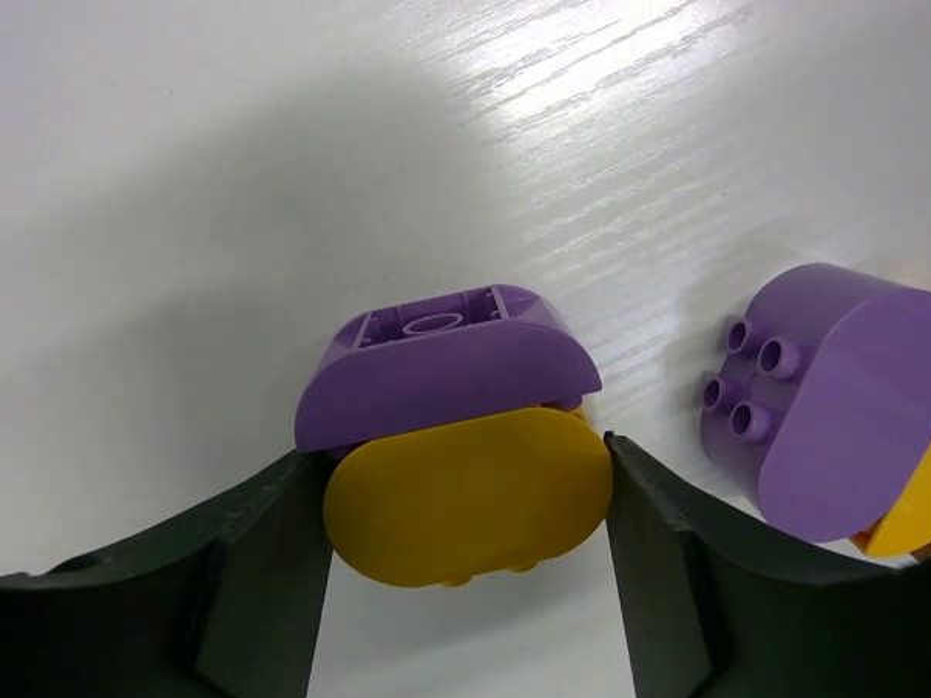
<question>Where does the purple lego @ (440, 363) sit laterally compared with the fingertips?</question>
<answer>0.5 centimetres left</answer>
<question>Where does the yellow lego @ (463, 518) sit laterally compared with the fingertips?</question>
<answer>0.1 centimetres left</answer>
